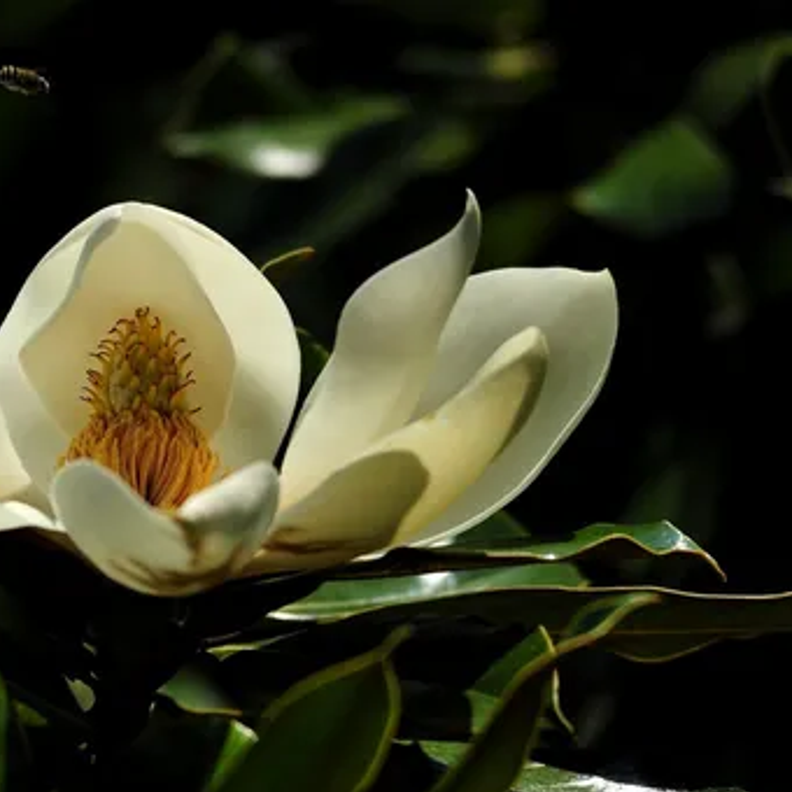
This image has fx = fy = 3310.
### Can you tell whether the orange-yellow flower core seen at (145, 413) is broader than 7 cm?
A: No B: Yes
A

### Distance of the magnolia bloom seen at (182, 399) relative to the glossy green leaf seen at (483, 567)?
A: 11.1 cm B: 1.7 cm C: 3.2 cm D: 6.0 cm
A

